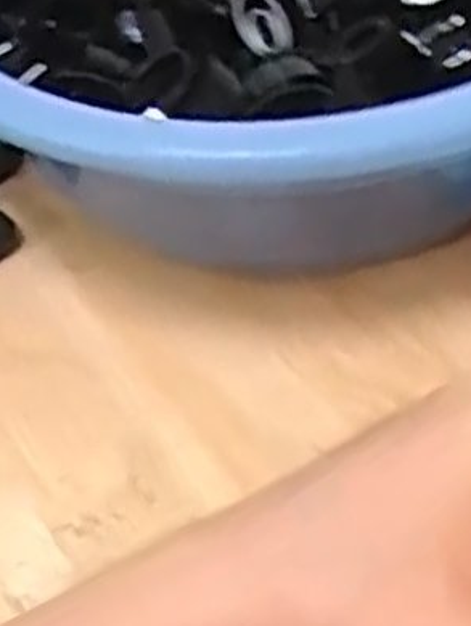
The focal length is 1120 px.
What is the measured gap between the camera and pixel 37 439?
0.430m

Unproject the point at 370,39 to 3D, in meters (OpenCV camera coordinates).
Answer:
(0.060, -0.122, 0.498)

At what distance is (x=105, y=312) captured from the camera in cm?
46.9

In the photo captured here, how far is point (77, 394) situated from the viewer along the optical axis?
441mm

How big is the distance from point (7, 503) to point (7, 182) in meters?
0.194

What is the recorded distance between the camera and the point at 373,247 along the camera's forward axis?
0.465 meters

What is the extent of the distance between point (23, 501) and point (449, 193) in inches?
8.08

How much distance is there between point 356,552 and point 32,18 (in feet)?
1.132

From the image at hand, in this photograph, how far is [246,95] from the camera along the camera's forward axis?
16.02 inches

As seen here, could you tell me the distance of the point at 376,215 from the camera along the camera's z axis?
0.440 m

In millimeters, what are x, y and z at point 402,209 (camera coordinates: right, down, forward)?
(67, -41, 443)

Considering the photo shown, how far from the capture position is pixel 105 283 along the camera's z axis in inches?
19.04

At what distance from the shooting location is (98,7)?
0.520 m

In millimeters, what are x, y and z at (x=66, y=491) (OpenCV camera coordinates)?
(-63, 67, 415)

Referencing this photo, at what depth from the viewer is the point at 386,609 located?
0.220 m
